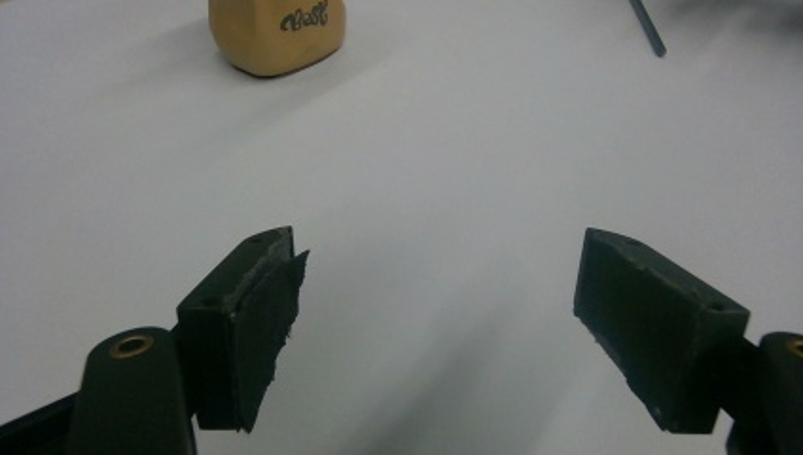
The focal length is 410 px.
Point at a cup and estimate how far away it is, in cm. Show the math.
Location: (277, 33)
Endpoints: (214, 38), (343, 38)
Size in the image = 343 − 214 = 129 px
Actual size ≈ 7.8 cm
Distance from the camera = focal length × actual size / size in the image = 410 × 7.8 / 129 = 24.8 cm
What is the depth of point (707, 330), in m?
0.07
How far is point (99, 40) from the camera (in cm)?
26.9
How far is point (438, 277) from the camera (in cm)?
17.4
